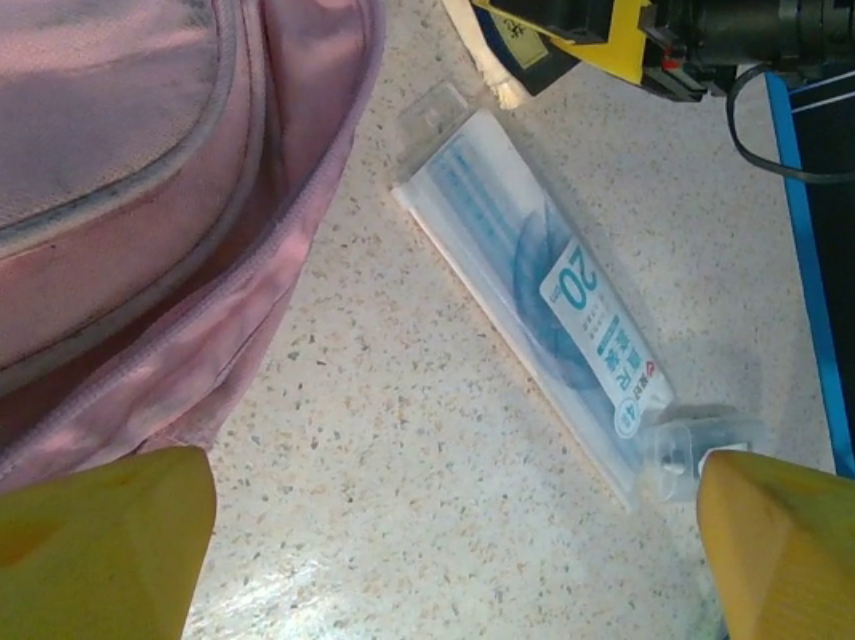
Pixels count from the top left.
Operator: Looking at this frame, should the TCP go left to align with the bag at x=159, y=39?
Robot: Yes.
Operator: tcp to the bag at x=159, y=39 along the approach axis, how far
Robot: 7.8 cm.
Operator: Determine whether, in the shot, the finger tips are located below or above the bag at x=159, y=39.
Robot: Below.
